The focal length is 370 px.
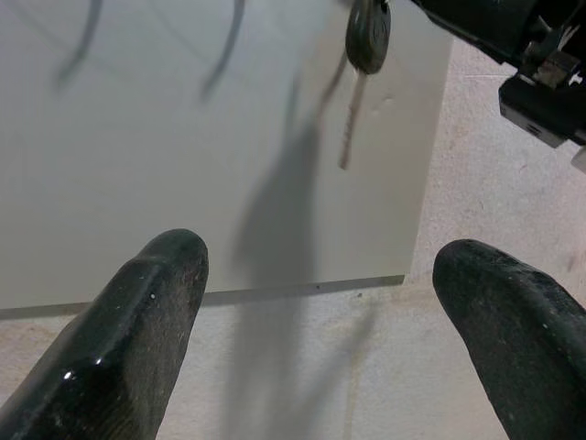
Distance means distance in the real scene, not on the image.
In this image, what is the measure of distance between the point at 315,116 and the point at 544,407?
0.168 meters

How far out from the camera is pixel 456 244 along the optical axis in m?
0.097

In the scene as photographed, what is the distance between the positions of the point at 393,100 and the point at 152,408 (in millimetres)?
199

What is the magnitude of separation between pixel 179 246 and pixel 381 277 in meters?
0.194

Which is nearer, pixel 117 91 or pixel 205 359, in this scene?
pixel 117 91

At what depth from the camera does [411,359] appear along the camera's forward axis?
0.294 m

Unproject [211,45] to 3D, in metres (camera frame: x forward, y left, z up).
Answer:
(0.177, 0.041, 0.083)

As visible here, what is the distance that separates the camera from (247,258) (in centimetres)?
21.9

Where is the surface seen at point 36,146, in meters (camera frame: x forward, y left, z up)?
(0.169, 0.118, 0.033)

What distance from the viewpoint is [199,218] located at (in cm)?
20.1

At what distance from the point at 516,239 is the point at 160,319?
294mm

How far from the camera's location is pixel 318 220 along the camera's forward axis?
0.225 m

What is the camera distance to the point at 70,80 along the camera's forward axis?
166mm

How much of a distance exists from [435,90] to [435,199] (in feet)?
0.230

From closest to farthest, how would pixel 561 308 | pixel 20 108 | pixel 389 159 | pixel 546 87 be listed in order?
1. pixel 561 308
2. pixel 546 87
3. pixel 20 108
4. pixel 389 159

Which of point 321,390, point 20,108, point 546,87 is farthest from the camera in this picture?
point 321,390

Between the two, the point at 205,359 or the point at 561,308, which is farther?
the point at 205,359

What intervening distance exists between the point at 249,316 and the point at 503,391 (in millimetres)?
176

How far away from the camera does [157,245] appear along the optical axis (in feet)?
0.277

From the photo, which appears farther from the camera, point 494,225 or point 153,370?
point 494,225

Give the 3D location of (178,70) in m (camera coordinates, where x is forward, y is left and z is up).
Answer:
(0.177, 0.056, 0.071)

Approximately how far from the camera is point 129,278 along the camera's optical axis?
69mm

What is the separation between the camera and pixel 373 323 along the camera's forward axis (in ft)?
0.881
